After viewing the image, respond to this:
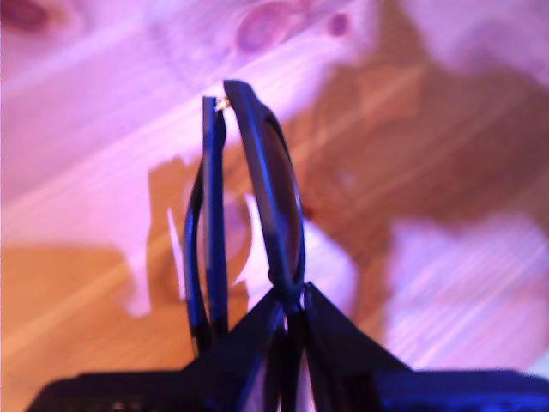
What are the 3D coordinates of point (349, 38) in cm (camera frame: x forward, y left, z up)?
(16.7, -3.0, 7.4)

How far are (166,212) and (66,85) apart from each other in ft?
0.182

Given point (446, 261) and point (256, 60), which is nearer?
point (256, 60)

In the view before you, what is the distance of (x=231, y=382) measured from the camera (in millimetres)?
65

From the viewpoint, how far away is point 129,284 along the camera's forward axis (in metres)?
0.144

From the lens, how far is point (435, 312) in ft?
0.614

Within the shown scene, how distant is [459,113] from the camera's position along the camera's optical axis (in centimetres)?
18.5

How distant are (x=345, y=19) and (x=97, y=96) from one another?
0.105 metres

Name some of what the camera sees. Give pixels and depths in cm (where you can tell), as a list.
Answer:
- table (104, 138): 14.0 cm
- folded sunglasses (273, 184)

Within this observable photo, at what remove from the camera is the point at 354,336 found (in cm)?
9.4

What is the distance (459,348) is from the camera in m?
0.193

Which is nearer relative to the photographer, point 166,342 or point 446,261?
point 166,342

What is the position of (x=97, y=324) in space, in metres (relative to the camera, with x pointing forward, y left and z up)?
(0.142, 0.067, -0.041)

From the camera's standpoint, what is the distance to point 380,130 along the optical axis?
17.3 centimetres

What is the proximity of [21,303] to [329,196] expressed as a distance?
0.121 metres

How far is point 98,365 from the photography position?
14.3 cm

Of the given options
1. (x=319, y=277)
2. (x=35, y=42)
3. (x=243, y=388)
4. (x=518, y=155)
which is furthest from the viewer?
(x=518, y=155)

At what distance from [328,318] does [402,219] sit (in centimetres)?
9.1
